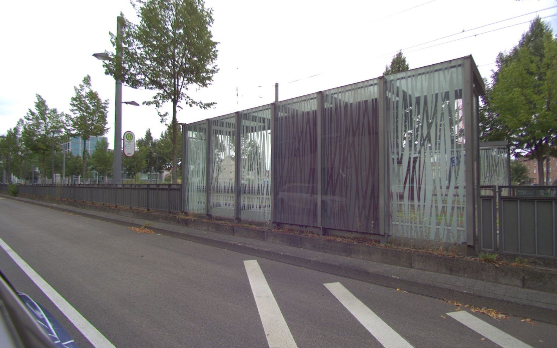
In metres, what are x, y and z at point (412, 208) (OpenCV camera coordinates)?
(2.12, 0.52, 4.44)

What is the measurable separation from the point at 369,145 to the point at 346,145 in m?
0.46

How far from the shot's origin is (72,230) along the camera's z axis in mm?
8982

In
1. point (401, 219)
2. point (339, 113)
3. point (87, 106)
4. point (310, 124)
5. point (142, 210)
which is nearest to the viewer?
point (401, 219)

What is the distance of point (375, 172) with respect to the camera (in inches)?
193

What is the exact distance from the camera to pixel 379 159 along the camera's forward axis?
4.89m

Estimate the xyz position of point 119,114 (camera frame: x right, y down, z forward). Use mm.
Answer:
(-7040, -2602, 13173)

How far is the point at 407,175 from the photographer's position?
4.47 meters

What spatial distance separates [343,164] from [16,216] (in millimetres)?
15372

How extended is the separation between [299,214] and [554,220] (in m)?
3.75

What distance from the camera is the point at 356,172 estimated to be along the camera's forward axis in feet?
16.7

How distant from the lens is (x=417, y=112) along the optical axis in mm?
4324

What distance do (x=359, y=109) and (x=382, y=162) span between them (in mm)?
1026

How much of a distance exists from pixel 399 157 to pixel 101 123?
53.0ft

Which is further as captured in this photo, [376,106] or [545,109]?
[545,109]

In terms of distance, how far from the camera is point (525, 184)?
353cm

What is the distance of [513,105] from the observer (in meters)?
12.6

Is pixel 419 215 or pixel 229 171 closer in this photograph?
pixel 419 215

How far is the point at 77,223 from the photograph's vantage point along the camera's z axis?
10.5m

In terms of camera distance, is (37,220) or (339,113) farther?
(37,220)

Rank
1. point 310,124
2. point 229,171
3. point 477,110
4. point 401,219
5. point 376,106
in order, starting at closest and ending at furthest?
point 477,110, point 401,219, point 376,106, point 310,124, point 229,171

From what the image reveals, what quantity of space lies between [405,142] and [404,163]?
0.31 metres

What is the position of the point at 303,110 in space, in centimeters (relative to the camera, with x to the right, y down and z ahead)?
(61, -126, 602)
